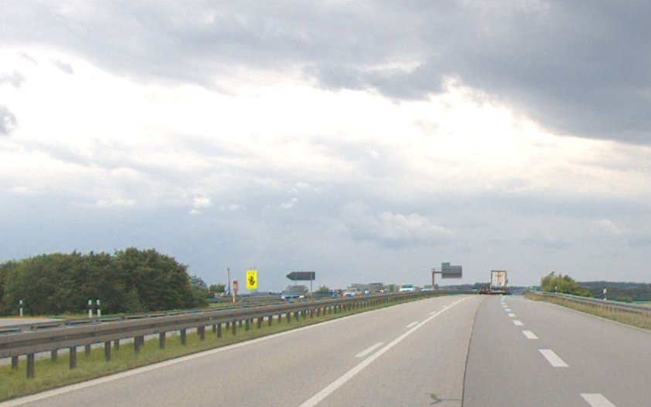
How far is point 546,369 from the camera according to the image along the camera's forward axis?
69.0ft

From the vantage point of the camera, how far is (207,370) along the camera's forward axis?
20.7 metres

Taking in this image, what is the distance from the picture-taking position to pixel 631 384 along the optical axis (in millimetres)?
18278

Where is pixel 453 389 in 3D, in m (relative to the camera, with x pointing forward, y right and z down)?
(17.36, 1.79, 2.50)

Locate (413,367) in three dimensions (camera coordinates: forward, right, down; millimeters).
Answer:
(21850, 1540, 2744)

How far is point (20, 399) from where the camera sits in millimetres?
15568

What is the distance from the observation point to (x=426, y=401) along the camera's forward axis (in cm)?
1544

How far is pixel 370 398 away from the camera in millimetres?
16058

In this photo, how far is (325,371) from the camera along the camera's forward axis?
20.9 m

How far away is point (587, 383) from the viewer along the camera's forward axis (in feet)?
59.9

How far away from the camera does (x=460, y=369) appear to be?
2101 cm

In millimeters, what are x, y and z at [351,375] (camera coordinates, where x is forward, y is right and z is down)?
(19876, 407, 2611)
